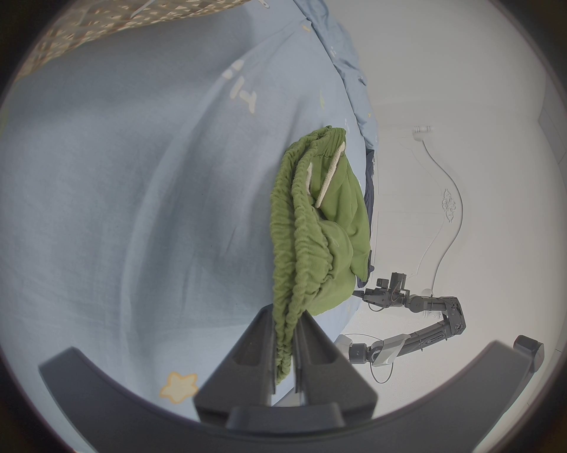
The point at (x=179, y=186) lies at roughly 7.5 centimeters from the camera.
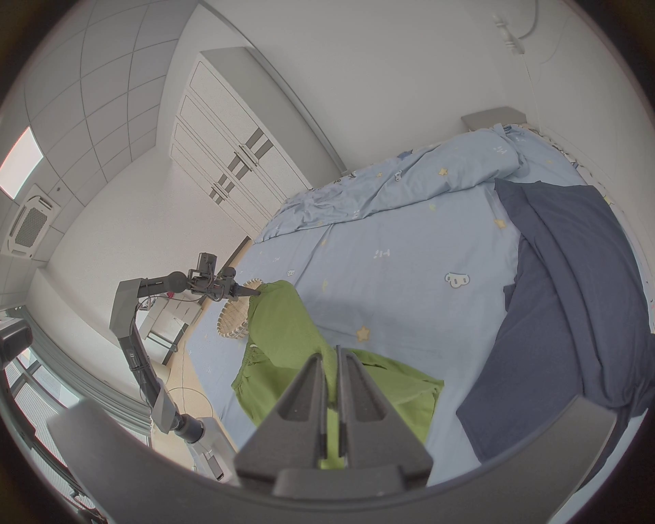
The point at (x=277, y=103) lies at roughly 113.7 centimeters from the camera.
